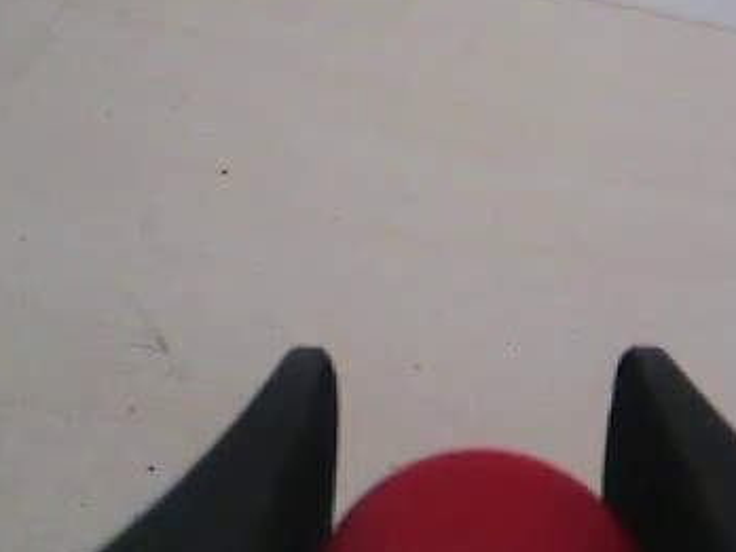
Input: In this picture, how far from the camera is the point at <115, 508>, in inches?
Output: 12.9 inches
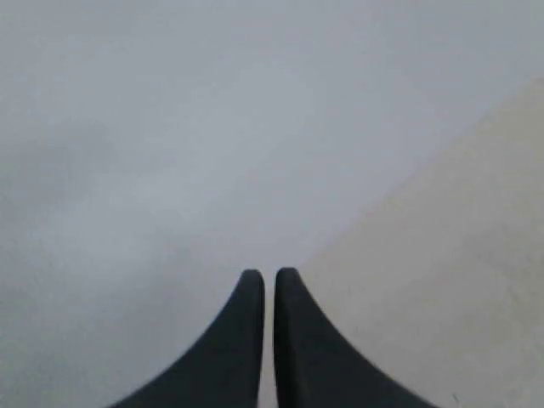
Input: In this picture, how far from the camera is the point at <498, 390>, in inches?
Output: 12.6 inches
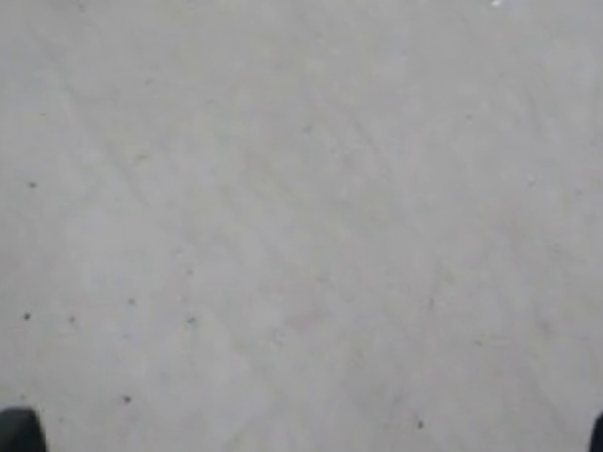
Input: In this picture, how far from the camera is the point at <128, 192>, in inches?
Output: 7.6 inches
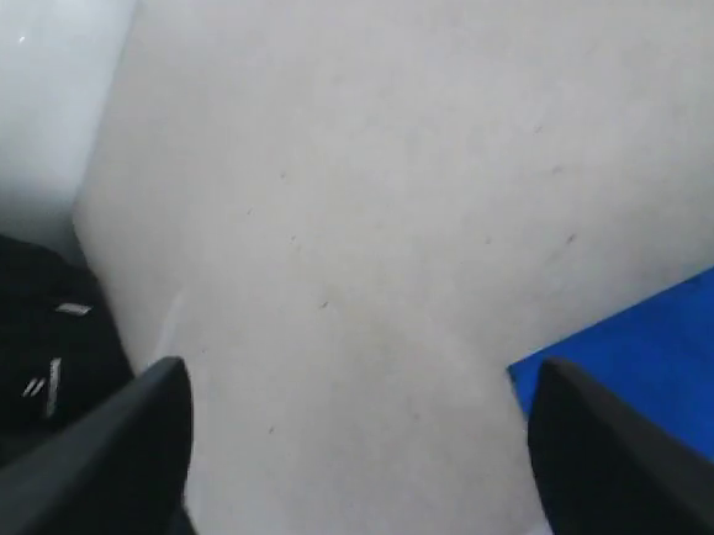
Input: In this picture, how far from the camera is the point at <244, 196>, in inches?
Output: 18.7 inches
